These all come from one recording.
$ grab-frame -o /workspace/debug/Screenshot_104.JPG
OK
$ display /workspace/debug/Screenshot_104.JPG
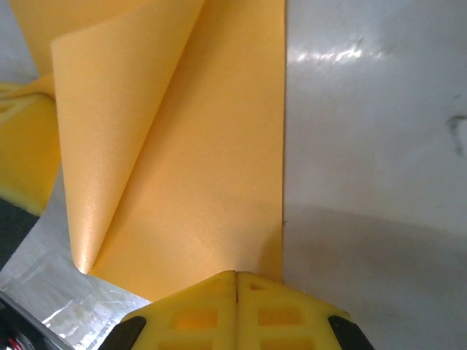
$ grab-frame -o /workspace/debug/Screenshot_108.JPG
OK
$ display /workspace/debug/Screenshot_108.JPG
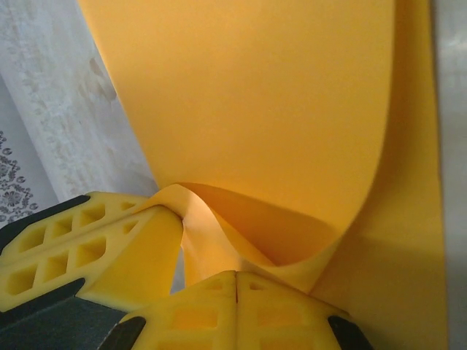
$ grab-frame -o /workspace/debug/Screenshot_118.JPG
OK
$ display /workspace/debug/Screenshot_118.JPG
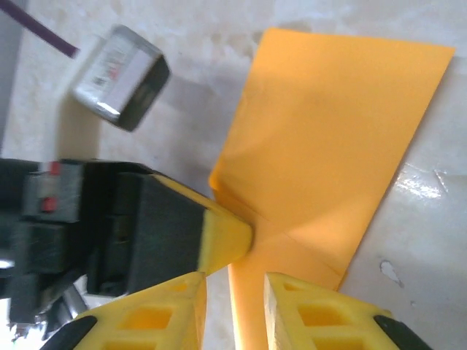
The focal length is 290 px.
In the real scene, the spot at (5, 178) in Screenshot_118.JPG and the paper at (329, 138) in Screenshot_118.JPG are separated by 156 mm, point to point.
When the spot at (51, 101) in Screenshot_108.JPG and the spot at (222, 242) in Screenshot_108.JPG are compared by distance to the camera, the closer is the spot at (222, 242) in Screenshot_108.JPG.
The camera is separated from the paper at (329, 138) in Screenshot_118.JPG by 142 mm.
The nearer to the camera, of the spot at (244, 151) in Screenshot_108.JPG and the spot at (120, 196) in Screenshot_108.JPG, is the spot at (244, 151) in Screenshot_108.JPG.
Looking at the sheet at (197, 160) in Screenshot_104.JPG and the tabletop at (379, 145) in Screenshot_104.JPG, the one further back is the sheet.
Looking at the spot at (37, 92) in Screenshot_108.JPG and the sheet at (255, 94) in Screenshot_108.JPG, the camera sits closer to the sheet at (255, 94) in Screenshot_108.JPG.
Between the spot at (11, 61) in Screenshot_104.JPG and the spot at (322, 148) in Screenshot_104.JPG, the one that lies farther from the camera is the spot at (11, 61) in Screenshot_104.JPG.
